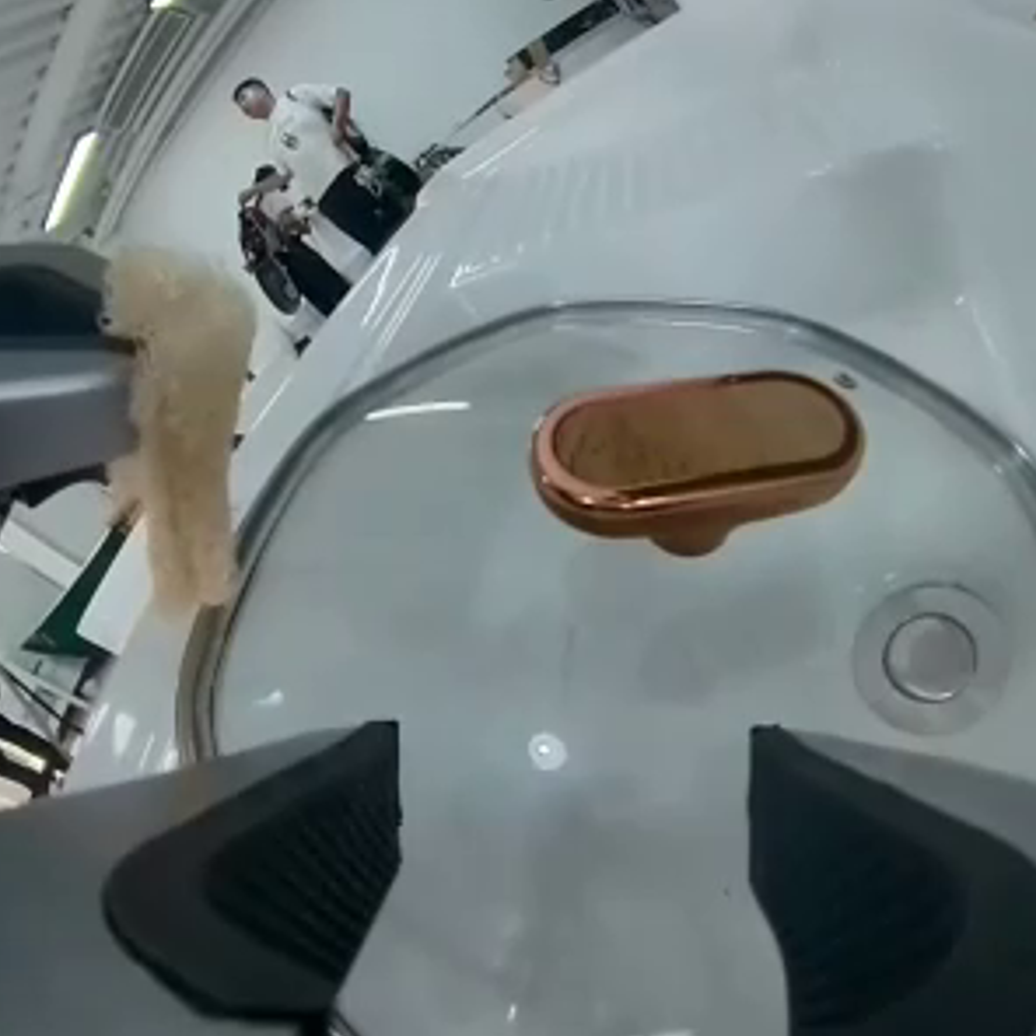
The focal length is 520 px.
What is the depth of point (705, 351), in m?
0.265
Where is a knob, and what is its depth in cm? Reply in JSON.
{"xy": [701, 449], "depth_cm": 11.1}
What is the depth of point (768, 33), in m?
0.320
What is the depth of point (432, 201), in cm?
43.2
